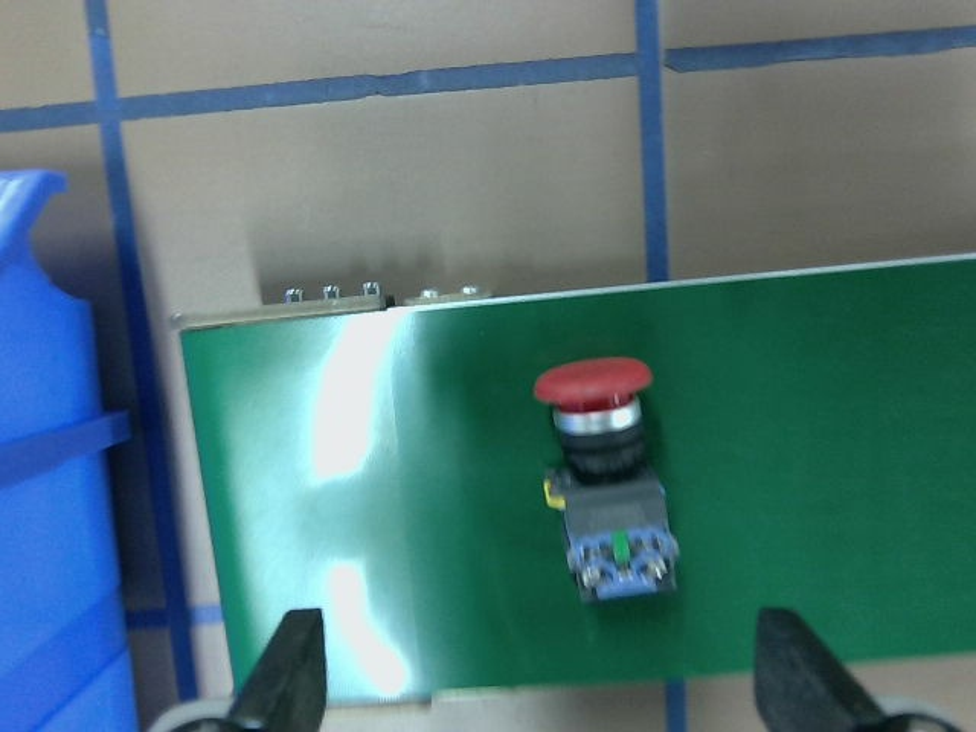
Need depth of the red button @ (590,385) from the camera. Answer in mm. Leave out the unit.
243

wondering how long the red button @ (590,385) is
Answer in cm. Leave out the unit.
4

